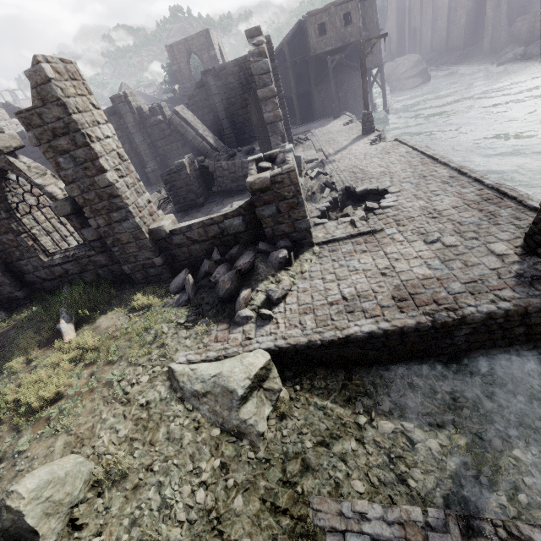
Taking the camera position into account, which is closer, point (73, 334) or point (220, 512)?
point (220, 512)

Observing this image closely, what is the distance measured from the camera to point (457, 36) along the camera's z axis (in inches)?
1583

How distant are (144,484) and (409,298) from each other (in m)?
5.53

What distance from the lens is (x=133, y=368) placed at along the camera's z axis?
5793 mm

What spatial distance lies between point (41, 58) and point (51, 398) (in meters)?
7.11

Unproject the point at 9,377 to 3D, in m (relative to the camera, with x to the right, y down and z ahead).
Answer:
(-6.06, 2.49, 6.29)

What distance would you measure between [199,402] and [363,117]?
1853 centimetres

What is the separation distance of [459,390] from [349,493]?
2788 mm

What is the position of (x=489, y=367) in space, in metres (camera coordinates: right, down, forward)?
(4.27, 1.89, 5.28)

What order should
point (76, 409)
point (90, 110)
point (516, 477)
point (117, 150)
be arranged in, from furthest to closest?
point (117, 150) → point (90, 110) → point (76, 409) → point (516, 477)

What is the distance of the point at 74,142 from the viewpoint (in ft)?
21.6

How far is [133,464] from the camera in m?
4.16

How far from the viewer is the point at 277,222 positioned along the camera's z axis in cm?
765

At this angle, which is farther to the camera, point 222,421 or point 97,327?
point 97,327

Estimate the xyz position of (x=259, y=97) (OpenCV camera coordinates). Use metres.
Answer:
(-0.47, -7.67, 12.00)

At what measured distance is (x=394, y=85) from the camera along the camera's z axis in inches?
1716

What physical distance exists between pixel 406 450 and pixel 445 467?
54 cm

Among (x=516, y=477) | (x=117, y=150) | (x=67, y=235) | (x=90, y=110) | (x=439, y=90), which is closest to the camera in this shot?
(x=516, y=477)

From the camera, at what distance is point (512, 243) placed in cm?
595

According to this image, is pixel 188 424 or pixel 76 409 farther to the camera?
pixel 76 409

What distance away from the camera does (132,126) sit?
19.0 meters

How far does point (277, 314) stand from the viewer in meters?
6.25

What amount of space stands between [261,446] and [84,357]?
4.81 m
